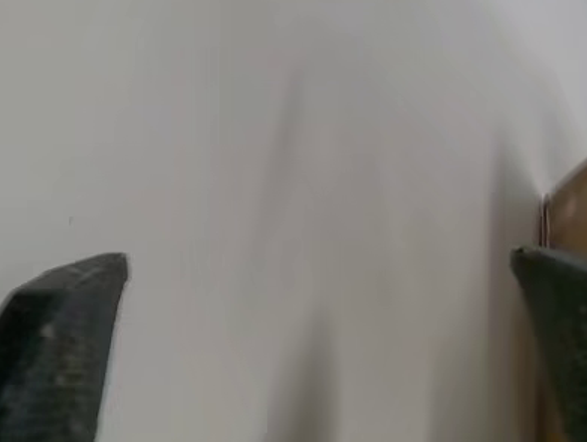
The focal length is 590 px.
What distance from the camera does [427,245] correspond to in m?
0.208

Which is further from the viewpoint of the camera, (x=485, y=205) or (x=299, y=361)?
(x=485, y=205)

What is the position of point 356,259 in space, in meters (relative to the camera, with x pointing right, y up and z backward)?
(0.018, -0.011, -0.176)

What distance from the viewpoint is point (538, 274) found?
0.097 metres

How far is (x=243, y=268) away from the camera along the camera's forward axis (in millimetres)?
142

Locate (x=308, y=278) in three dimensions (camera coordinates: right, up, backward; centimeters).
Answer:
(0.4, -1.5, -15.8)

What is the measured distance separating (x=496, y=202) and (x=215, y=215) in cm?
16.1

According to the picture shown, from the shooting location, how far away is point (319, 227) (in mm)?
167

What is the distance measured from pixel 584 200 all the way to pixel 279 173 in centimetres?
15.2

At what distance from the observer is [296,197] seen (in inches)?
6.45

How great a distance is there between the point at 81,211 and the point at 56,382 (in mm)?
51

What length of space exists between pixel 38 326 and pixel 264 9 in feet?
0.452

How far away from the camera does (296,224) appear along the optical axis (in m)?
0.160

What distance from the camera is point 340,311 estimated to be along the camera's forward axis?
0.163 metres

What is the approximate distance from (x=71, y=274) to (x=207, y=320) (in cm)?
5.0

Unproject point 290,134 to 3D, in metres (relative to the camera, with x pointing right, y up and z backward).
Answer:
(-0.001, 0.025, -0.170)

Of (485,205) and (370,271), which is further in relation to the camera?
(485,205)

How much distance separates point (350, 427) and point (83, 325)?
0.094 meters

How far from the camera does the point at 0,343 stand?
0.065 metres

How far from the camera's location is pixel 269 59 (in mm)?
174
